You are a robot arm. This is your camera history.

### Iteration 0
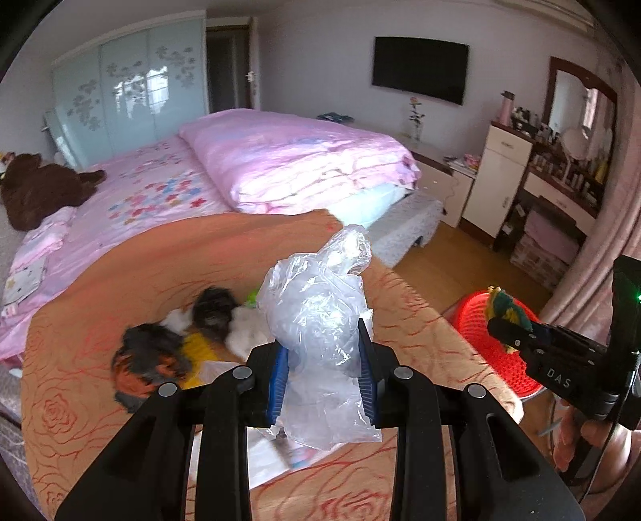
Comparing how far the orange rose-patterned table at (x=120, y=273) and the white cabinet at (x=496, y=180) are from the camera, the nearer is the orange rose-patterned table.
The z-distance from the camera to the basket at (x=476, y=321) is 15.8 inches.
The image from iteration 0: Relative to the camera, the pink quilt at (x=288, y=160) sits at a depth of 27.7 inches.

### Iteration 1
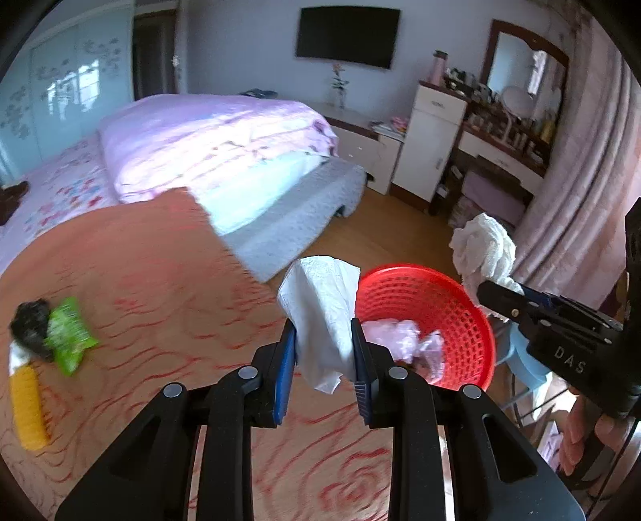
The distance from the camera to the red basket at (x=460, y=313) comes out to 12.0 inches.

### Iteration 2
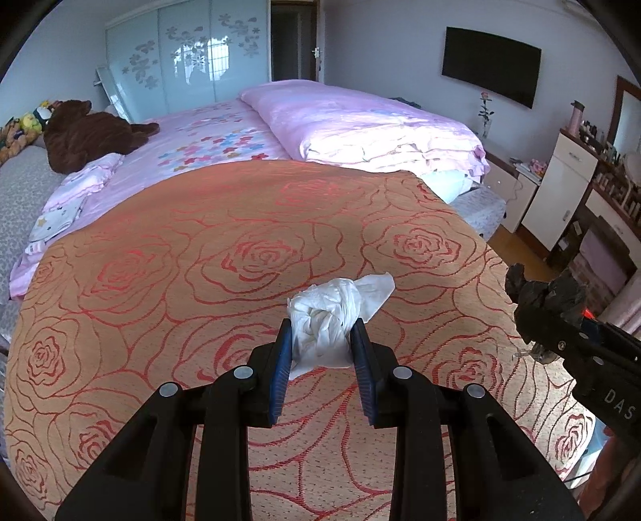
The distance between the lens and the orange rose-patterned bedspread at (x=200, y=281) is 7.4 inches.
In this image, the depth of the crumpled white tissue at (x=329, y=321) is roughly 4.3 inches.
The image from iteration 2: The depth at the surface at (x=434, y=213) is 10.8 inches.
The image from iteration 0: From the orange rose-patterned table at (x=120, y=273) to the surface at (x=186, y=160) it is 39.8 inches.

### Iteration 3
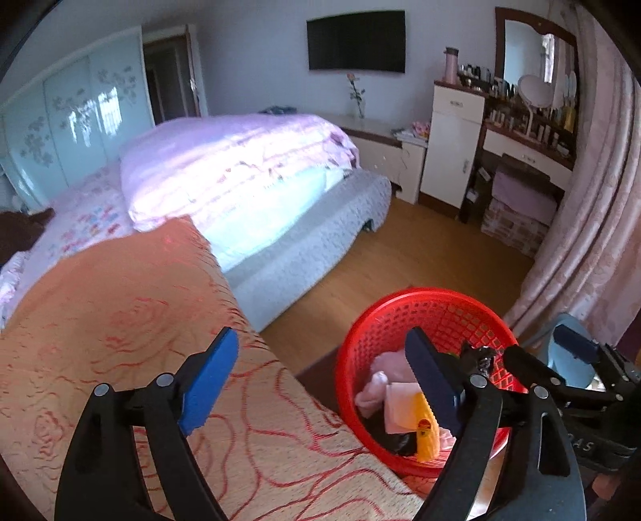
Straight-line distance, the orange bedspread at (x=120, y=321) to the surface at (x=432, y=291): 13.4 inches.
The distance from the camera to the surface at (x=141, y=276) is 9.0 inches.
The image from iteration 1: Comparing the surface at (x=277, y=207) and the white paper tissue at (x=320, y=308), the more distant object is the surface at (x=277, y=207).
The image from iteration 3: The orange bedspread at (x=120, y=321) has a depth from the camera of 7.2 inches.
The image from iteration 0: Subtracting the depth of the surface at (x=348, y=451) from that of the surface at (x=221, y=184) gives 20.7 inches.
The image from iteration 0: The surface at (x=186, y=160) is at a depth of 41.6 inches.
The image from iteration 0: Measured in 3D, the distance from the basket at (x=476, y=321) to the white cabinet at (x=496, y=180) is 47.8 inches.
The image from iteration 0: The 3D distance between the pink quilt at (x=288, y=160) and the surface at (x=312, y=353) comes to 27.8 inches.
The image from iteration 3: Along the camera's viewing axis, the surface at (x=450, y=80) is 35.2 inches out.
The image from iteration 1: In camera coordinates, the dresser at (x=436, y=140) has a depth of 44.4 inches.
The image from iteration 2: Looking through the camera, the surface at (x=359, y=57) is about 93.5 inches away.
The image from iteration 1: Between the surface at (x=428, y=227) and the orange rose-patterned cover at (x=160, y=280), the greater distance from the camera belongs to the surface at (x=428, y=227).
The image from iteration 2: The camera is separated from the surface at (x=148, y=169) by 27.3 inches.
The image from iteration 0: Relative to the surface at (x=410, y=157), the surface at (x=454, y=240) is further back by 15.9 inches.
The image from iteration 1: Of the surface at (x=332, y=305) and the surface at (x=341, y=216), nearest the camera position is the surface at (x=332, y=305).
